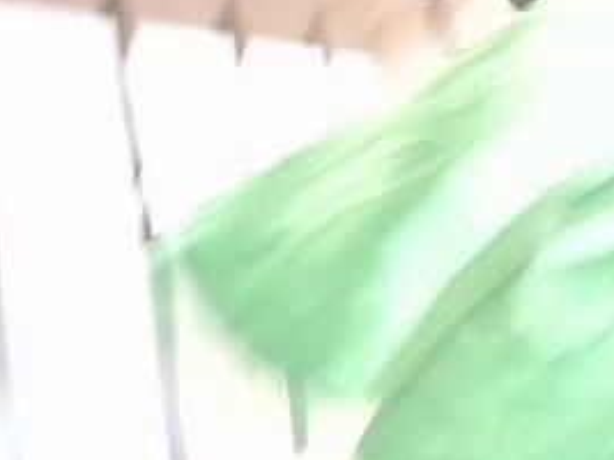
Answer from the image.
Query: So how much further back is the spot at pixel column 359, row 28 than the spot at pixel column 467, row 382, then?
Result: 46.6 cm
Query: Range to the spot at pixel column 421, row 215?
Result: 12.4 cm
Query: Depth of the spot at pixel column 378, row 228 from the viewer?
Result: 12.6 cm
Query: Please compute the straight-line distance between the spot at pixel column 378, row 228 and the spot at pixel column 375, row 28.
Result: 48.8 cm
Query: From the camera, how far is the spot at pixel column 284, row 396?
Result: 12.9 cm
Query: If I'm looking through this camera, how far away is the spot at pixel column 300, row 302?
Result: 12.5 cm
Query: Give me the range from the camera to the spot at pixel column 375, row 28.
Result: 58.4 cm
